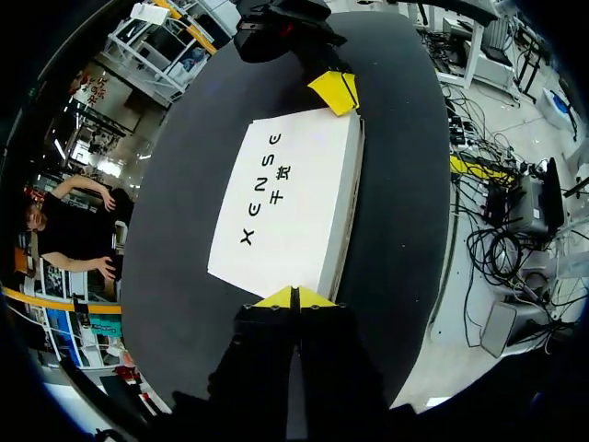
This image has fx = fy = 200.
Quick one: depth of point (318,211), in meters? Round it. It's about 0.14 meters away.
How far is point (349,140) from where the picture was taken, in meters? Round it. Roughly 0.16 meters from the viewpoint.
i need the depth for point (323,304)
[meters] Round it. 0.09 meters.
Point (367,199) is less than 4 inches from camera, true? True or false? false
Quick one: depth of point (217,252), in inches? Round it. It's about 8 inches away.
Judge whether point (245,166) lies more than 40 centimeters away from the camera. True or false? false
